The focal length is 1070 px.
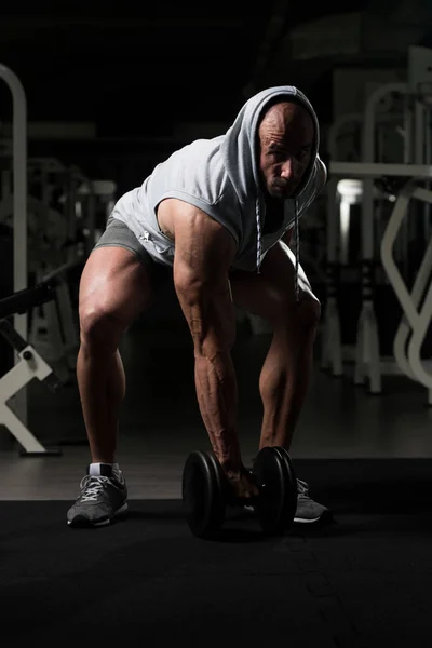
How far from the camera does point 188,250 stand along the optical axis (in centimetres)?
221

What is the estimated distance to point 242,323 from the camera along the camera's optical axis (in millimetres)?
11352

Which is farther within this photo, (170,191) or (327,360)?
(327,360)

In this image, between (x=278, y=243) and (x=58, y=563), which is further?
(x=278, y=243)

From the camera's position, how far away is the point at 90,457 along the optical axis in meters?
3.44

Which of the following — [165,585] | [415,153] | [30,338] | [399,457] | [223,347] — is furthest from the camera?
[30,338]

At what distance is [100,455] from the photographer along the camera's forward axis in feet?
8.28

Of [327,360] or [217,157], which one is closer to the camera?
[217,157]

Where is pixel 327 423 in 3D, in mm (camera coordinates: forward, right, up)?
(4145, 433, -387)

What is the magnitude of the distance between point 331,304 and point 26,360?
307 centimetres

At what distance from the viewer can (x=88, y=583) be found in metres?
1.93

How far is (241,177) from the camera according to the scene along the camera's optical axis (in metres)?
2.25

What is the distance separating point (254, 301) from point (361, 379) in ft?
10.3

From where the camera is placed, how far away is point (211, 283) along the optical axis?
221 centimetres

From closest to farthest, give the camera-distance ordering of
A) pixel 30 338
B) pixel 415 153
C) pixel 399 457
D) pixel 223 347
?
pixel 223 347
pixel 399 457
pixel 415 153
pixel 30 338

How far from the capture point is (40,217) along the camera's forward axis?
6098 mm

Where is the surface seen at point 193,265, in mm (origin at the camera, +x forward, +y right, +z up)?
(2203, -46, 121)

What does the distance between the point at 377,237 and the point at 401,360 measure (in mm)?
4305

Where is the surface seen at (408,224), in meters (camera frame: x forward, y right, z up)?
(7.00, 1.26, 0.65)

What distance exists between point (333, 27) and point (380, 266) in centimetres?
351

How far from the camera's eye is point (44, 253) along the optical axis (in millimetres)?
6188

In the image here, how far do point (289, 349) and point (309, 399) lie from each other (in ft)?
8.29

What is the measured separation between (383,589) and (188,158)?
1010 millimetres
